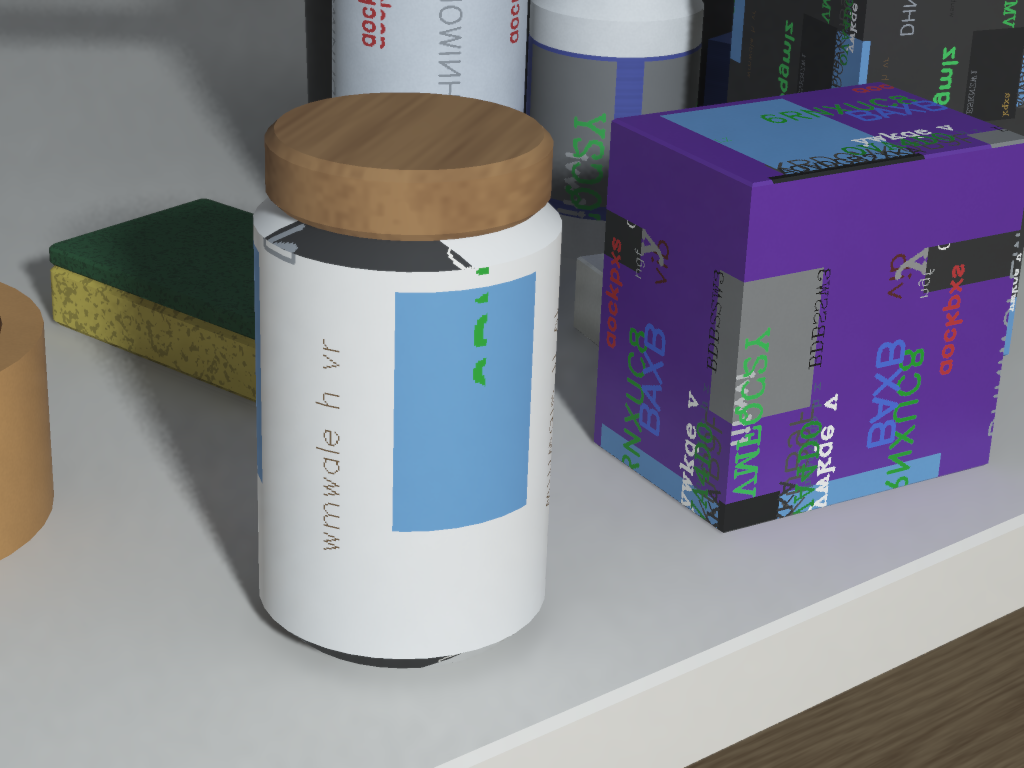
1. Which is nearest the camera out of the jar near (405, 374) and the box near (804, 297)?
the jar
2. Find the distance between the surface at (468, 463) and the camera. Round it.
approx. 0.44 metres
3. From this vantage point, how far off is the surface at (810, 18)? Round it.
approx. 0.60 metres
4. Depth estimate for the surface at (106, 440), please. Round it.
approx. 0.57 metres
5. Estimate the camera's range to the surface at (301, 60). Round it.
approx. 0.94 metres
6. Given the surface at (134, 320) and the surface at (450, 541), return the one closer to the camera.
the surface at (450, 541)
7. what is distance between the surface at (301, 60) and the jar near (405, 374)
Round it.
approx. 0.53 metres
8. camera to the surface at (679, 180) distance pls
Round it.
approx. 0.52 metres
